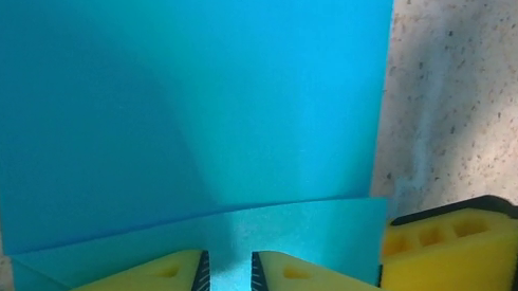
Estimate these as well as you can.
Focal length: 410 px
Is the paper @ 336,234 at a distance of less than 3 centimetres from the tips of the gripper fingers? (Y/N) N
